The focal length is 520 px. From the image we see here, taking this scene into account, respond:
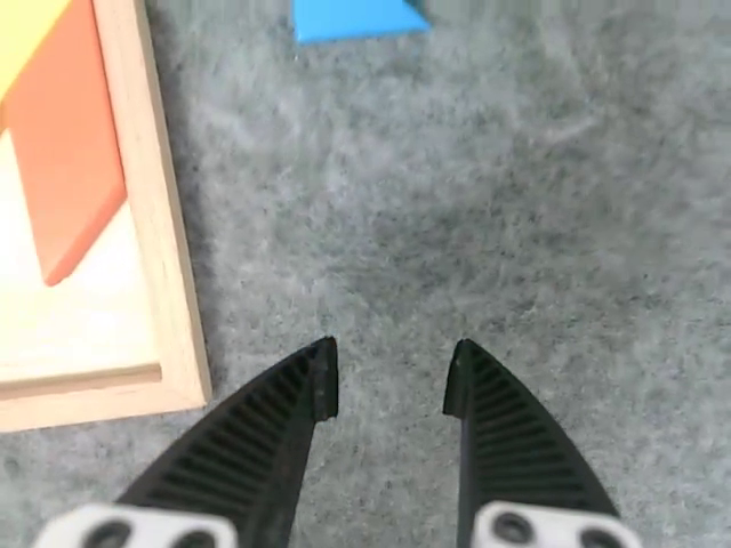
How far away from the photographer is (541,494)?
8.1 cm

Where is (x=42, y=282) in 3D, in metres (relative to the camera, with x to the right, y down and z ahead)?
(-0.089, 0.004, 0.146)

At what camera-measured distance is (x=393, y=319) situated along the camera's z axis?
155 millimetres

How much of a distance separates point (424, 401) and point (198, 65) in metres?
0.116

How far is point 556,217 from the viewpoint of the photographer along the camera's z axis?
15.1cm

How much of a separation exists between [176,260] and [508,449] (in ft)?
0.320

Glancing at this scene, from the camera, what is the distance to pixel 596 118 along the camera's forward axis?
0.147 metres

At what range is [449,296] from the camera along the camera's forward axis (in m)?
0.154

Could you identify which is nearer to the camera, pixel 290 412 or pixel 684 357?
pixel 290 412

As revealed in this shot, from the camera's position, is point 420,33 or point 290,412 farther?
point 420,33

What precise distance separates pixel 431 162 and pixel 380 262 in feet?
0.104

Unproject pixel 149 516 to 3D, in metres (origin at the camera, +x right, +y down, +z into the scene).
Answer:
(-0.030, 0.035, 0.073)

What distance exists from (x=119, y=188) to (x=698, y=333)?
0.570 feet

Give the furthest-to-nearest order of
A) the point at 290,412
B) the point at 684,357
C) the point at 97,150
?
the point at 684,357
the point at 97,150
the point at 290,412

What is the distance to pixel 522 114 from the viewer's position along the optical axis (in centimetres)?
14.6

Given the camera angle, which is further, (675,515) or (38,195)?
(675,515)

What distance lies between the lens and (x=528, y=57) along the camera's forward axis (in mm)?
143

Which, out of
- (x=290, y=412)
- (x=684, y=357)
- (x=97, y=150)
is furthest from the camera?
(x=684, y=357)

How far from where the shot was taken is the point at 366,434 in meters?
0.160

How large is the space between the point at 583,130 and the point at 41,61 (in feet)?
0.477

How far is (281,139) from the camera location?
14.5 cm

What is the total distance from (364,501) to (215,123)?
0.122 metres

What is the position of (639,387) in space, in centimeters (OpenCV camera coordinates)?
(8.6, 3.7, 16.2)
